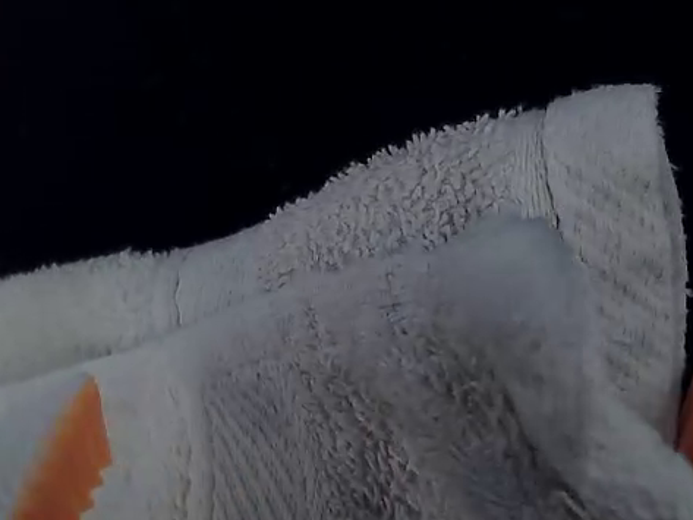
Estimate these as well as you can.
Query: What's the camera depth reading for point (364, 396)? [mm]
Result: 121
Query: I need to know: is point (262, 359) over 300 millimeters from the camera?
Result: Nope
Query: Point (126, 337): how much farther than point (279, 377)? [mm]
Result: 20
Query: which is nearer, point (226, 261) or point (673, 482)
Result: point (673, 482)
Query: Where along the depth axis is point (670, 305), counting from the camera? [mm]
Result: 105
